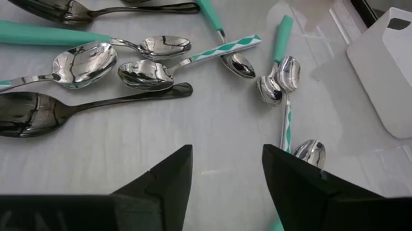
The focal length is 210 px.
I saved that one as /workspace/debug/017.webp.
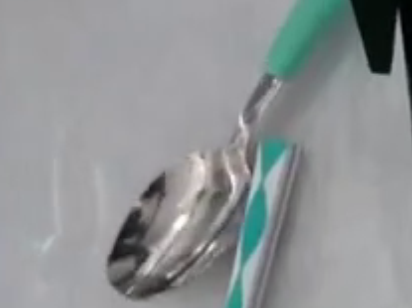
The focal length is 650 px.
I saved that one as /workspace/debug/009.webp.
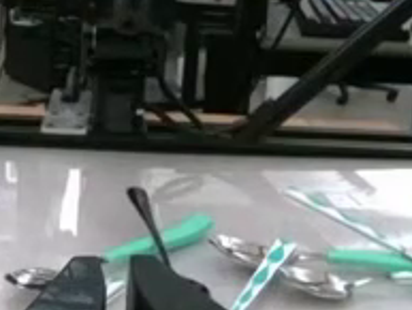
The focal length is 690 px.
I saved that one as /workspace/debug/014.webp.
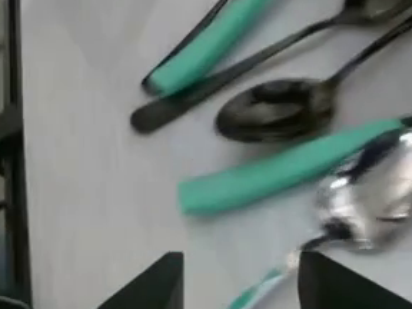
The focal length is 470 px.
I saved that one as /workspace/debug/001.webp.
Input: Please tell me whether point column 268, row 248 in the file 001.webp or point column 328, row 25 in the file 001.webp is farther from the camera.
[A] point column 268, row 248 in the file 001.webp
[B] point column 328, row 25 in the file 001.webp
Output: B
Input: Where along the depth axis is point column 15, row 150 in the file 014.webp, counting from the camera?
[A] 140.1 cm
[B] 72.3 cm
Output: B
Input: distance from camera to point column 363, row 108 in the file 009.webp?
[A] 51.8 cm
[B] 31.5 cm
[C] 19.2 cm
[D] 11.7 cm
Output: C
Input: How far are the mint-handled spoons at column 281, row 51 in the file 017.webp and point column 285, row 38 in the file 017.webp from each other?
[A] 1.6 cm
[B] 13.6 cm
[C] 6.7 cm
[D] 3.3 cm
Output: D
